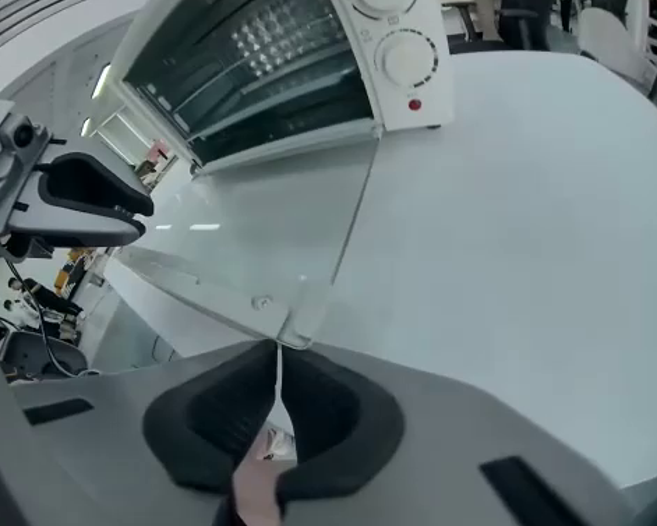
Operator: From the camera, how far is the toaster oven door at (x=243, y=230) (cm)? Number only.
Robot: 24.8
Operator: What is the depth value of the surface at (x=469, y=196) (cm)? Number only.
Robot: 16.7
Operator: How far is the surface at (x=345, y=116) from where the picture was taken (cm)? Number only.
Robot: 20.9
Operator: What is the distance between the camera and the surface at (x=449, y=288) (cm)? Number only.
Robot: 14.9
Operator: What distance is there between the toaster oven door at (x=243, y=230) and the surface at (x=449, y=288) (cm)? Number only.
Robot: 22.6
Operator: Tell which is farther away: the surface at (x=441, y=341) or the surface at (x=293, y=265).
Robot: surface at (x=293, y=265)
